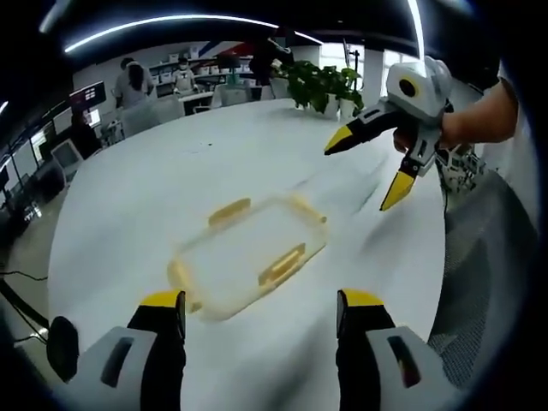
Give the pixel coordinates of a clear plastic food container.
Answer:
(243, 254)

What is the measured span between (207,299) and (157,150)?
1.684ft

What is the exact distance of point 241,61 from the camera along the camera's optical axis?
3013mm

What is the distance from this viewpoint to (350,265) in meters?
0.185

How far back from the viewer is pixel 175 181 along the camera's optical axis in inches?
12.74

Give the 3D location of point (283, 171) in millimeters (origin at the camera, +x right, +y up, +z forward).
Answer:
(25, 68, 339)

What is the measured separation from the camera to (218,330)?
133mm

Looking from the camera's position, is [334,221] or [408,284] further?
[334,221]

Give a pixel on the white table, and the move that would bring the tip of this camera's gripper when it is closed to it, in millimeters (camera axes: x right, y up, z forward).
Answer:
(171, 181), offset (-195, 104, 200)

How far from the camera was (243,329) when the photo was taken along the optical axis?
136mm

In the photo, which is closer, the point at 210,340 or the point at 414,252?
the point at 210,340

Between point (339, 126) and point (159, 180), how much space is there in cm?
64.4

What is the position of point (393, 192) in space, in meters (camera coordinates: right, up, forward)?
(0.129, 0.016, 0.159)

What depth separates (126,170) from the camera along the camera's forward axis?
15.20 inches

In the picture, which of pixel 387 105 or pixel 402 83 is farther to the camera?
pixel 387 105

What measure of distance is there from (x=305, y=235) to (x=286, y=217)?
0.039 metres

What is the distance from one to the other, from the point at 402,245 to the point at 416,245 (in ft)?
0.100

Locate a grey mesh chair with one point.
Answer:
[479, 257]

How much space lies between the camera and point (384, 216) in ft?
0.801

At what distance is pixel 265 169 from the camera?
0.346 metres
